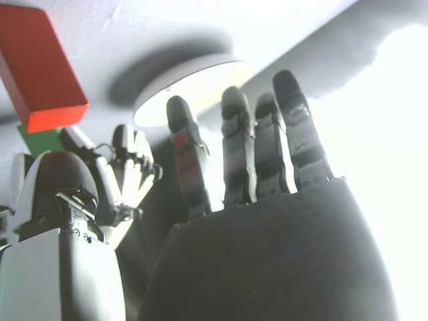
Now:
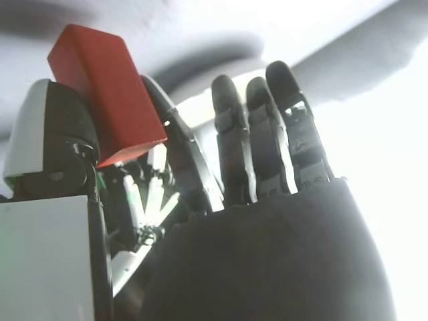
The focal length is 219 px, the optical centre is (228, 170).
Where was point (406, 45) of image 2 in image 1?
[371, 42]
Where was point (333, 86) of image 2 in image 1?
[308, 83]
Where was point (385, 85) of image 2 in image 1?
[355, 82]
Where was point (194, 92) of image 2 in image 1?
[165, 84]
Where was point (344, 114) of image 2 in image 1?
[319, 110]
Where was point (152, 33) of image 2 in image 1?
[116, 26]
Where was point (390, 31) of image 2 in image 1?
[356, 29]
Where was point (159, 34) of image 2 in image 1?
[124, 27]
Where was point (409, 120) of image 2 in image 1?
[379, 114]
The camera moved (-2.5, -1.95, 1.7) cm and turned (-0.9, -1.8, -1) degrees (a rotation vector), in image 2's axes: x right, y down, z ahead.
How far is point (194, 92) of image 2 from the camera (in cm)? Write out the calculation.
Match in image 1: (165, 84)
Lens distortion: small
Corrected for the turn = (165, 84) rotated by (0.9, 1.8, 1) degrees = (174, 80)
Shift in x = 174 - 194 = -20 px
Pixels from centre = 174 - 228 = -54 px
Depth = (focal length × move right - pixels from centre × move ahead) / shift = (219 × (-2.5) - (-54) × 1.7) / (-20) = (-547.5 - (-91.8)) / (-20) = -455.7 / (-20) = 22.8 cm
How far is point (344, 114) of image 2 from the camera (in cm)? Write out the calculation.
Match in image 1: (319, 110)
Lens distortion: small
Corrected for the turn = (319, 110) rotated by (0.9, 1.8, 1) degrees = (329, 107)
Shift in x = 329 - 344 = -15 px
Pixels from centre = 329 - 228 = 101 px
Depth = (focal length × move right - pixels from centre × move ahead) / shift = (219 × (-2.5) - 101 × 1.7) / (-15) = (-547.5 - 171.7) / (-15) = -719.2 / (-15) = 47.9 cm
